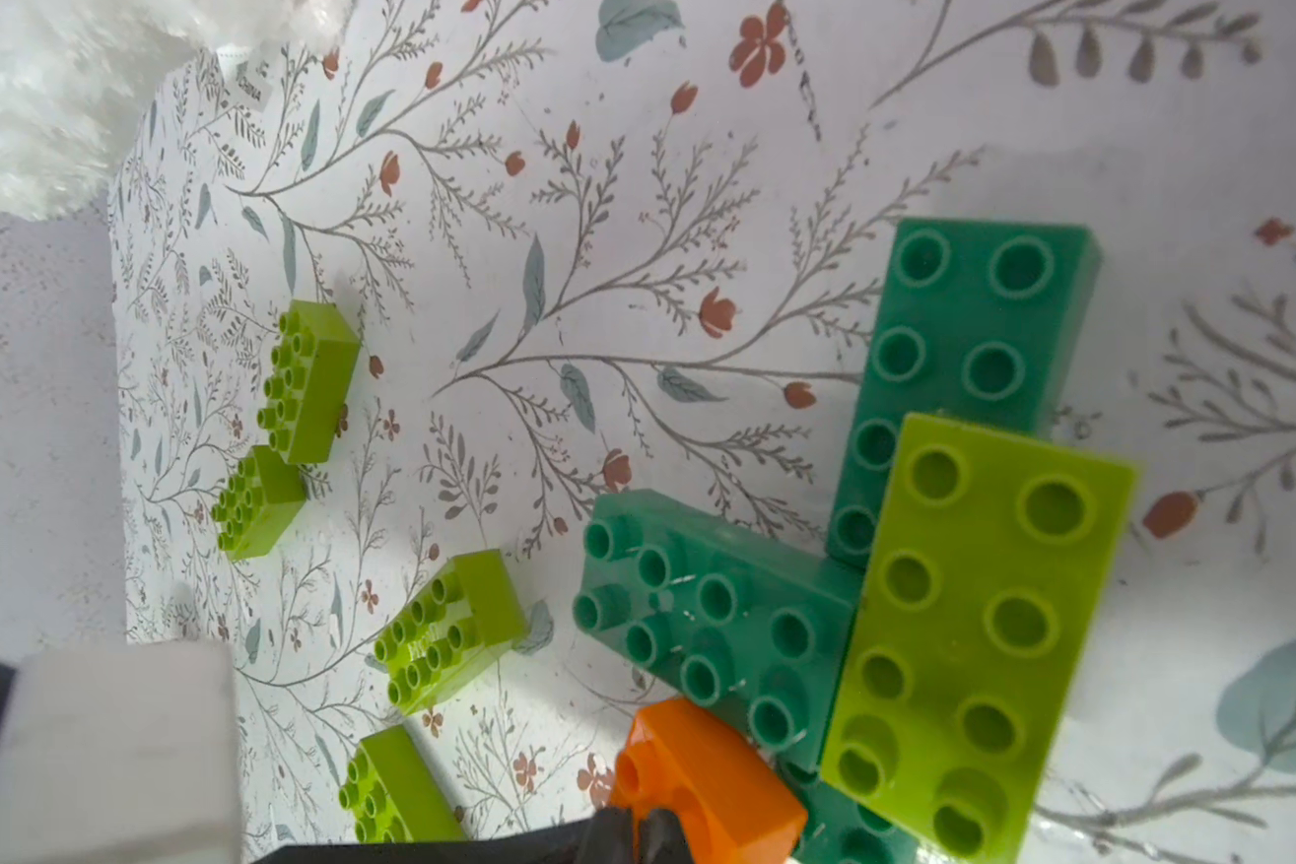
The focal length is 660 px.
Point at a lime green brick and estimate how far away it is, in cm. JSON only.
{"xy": [1000, 520], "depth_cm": 9.7}
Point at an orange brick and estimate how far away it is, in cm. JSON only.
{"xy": [691, 766], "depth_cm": 13.0}
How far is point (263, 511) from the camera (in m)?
0.329
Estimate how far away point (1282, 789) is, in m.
0.109
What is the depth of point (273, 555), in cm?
36.9
